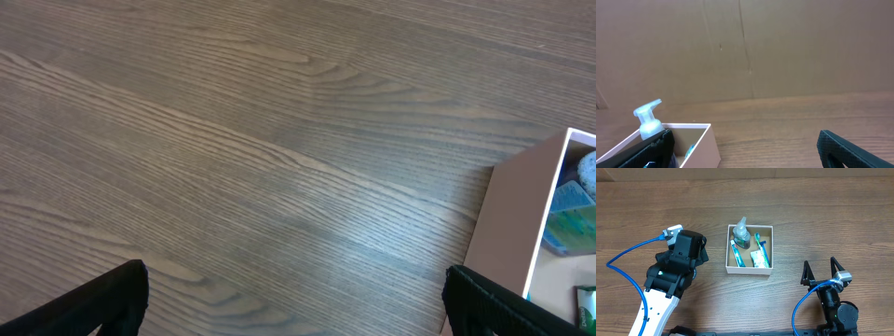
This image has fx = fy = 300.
- How far must I translate sideways so my jaws align with the container at <519, 222>?
a: left by 17.4 cm b: right by 17.4 cm
- b: right by 17.4 cm
- Is the gripper going to be short of the container at <519, 222> even after moving 6 cm in the direction it points?
a: Yes b: No
- a: Yes
